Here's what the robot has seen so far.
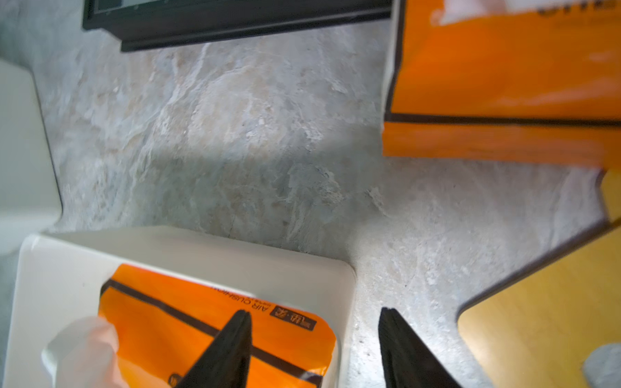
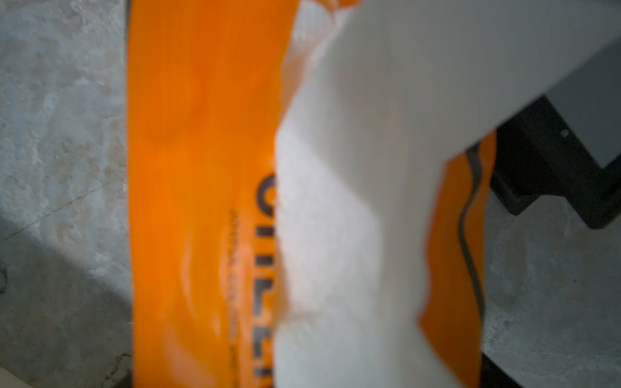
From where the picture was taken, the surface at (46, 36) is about 4.7 inches away.
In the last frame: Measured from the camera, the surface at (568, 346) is 5.1 inches away.
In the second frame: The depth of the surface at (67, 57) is 4.7 inches.
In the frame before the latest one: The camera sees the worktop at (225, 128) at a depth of 8.5 inches.
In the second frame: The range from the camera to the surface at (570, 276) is 4.9 inches.
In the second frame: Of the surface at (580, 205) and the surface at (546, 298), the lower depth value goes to the surface at (580, 205).
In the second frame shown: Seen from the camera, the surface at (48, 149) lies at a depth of 4.9 inches.
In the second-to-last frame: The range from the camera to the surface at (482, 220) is 6.4 inches.
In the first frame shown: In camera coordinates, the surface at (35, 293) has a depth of 6.5 inches.
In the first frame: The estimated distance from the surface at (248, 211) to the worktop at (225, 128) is 3.0 inches.
